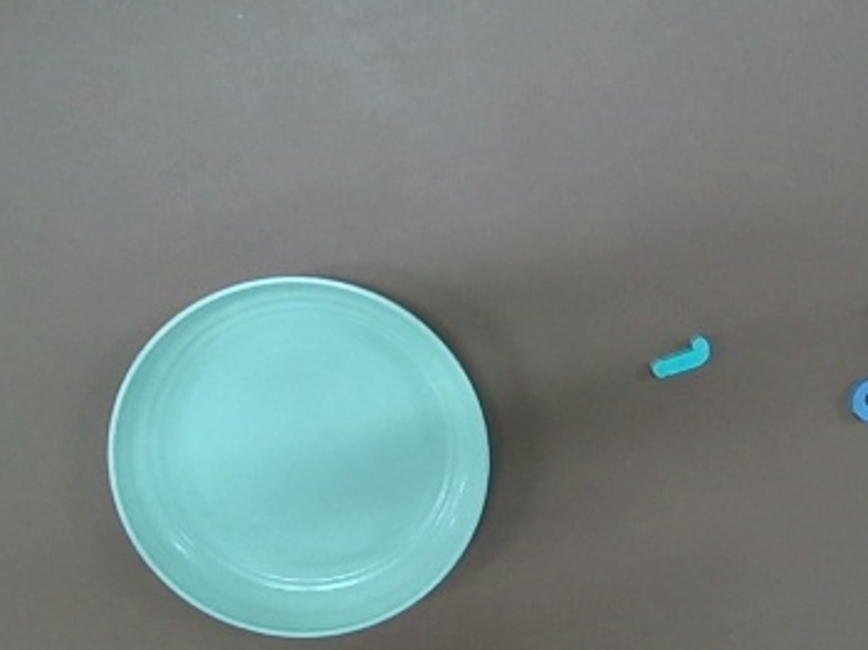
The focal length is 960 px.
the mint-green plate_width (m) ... 0.196
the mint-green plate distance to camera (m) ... 0.519
